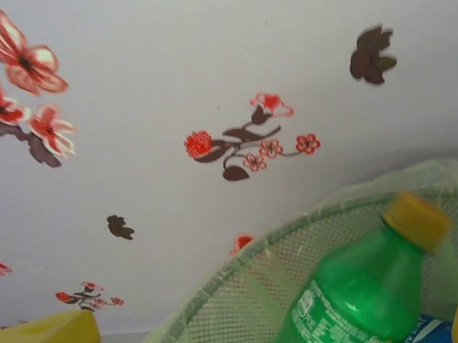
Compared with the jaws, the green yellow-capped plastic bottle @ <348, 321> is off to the right.
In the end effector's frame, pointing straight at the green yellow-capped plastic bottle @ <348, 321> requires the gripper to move down.
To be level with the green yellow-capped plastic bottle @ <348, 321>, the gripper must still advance 57 mm.
